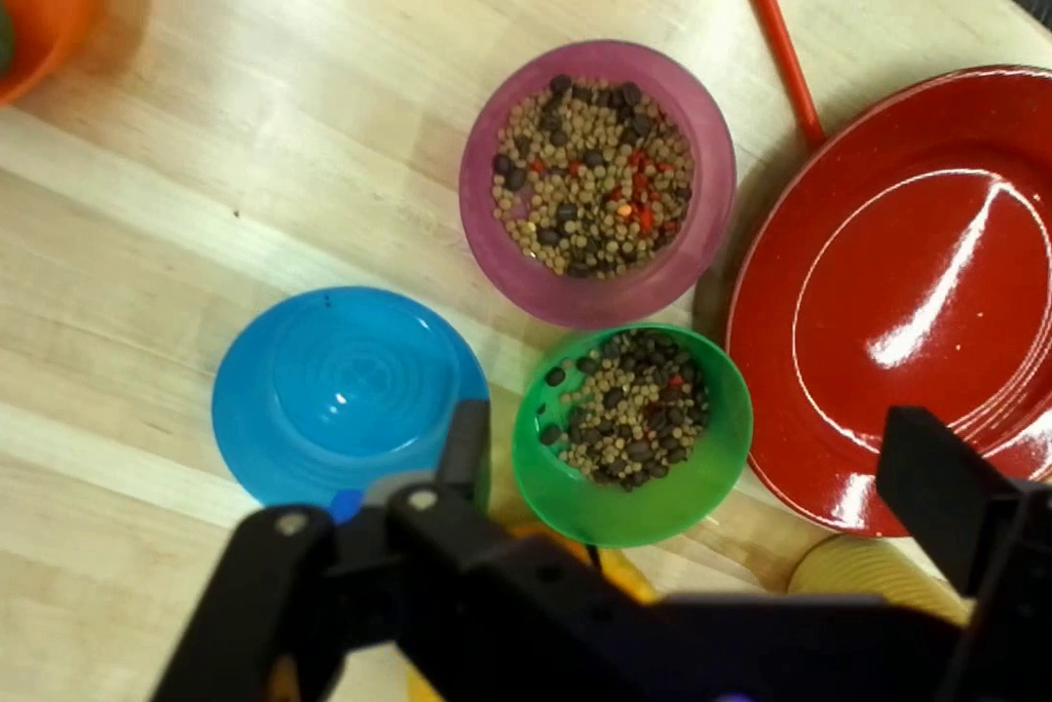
Operator: If this photo were rotated 180 degrees, would the red plate at (956, 279) end up right of centre?
Robot: No
Operator: Suppose the orange cup at (42, 50) and the purple cup at (582, 303) trade spots. Would the orange cup at (42, 50) then be the one farther right in the image?
Robot: Yes
Operator: If the red plate at (956, 279) is the target, which direction of camera turn would worsen the aim, right or left?
Robot: Left
Operator: Suppose a straight sweep across the picture passes the purple cup at (582, 303) and then the orange cup at (42, 50). Does it end on the right or left side?
Robot: Left
